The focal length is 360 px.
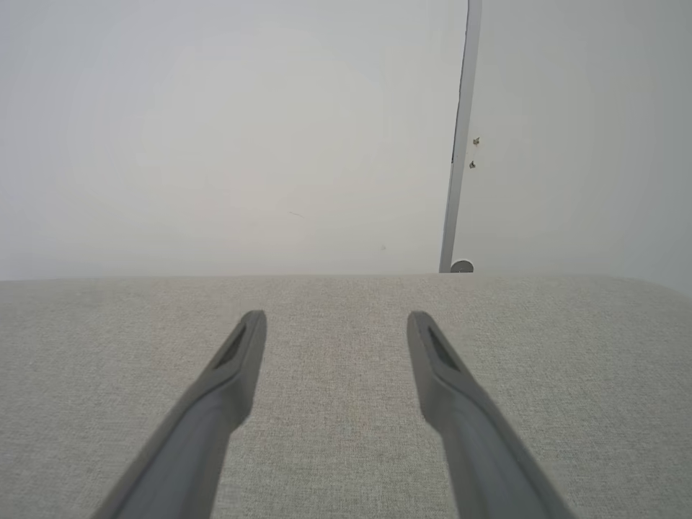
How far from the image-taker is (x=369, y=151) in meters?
0.581

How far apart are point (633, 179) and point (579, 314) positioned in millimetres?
438

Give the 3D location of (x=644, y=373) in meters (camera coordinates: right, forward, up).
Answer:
(0.233, 0.272, -0.089)

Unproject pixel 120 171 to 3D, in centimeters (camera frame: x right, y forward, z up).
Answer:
(-38.5, 60.0, 15.1)

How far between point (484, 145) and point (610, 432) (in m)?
0.501

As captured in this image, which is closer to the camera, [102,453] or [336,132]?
[102,453]

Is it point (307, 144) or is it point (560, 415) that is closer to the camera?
point (560, 415)

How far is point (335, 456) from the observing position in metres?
0.210

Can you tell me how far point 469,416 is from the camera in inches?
2.84

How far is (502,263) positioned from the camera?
2.293 ft

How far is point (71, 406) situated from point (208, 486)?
0.865 ft

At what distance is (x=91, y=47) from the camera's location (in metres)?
0.530

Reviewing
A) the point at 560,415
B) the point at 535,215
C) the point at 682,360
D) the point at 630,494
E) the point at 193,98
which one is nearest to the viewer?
the point at 630,494

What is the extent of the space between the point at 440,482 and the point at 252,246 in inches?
20.85

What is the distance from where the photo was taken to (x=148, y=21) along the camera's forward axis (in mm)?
518

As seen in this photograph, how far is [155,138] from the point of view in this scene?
57.9cm

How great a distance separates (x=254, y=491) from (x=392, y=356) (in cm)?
14.4

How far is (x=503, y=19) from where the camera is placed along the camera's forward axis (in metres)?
0.533

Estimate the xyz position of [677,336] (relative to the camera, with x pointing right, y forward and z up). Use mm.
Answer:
(298, 313, -69)

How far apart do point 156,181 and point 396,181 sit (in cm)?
40.8

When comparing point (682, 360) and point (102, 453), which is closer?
point (102, 453)

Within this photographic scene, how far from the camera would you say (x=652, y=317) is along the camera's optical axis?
1.123ft

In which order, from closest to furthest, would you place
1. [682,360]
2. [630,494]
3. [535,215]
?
[630,494] < [682,360] < [535,215]
